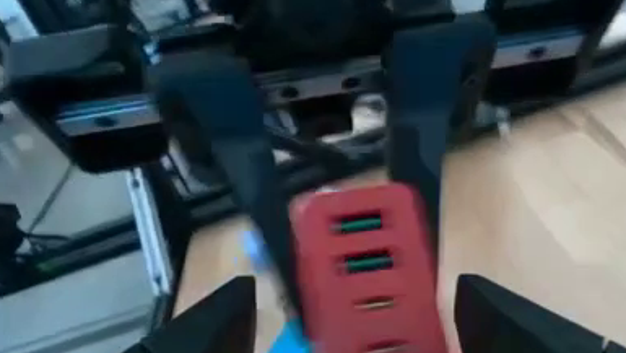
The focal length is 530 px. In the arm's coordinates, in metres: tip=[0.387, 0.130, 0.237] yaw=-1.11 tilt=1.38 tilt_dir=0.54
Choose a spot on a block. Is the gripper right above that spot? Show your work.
Block: pixel (365, 291)
Where the gripper would land: (363, 298)
Error right in the picture ≈ 0.000 m
Error up in the picture ≈ 0.002 m
Picture right, in the arm's axes = (cos(yaw), sin(yaw)) = (cos(-1.11), sin(-1.11)) = (0.445, -0.896)
Picture up, in the arm's axes = (-sin(yaw), cos(yaw)) = (0.896, 0.445)
Move = error right · picture right + error up · picture up = 0.000 · (0.445, -0.896) + 0.002 · (0.896, 0.445) = (0.002, 0.001) m
New position = tip + move = (0.387, 0.130) + (0.002, 0.001) = (0.389, 0.131) m
Length of the move = √(0.002² + 0.001²) = 0.002 m
Lined up (within 0.02 m)? 0.002 < 0.02, so yes
